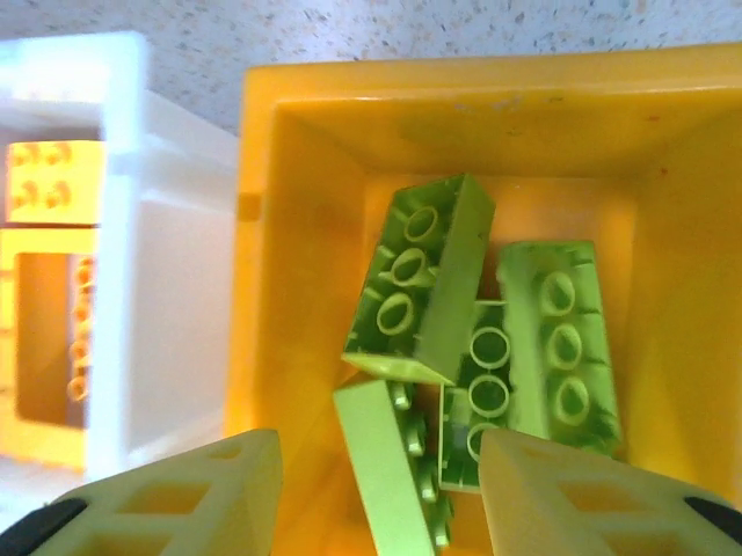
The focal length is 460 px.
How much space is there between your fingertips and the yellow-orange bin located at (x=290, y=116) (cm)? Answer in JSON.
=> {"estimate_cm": 8.1}
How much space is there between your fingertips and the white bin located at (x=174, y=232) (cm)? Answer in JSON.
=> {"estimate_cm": 8.9}
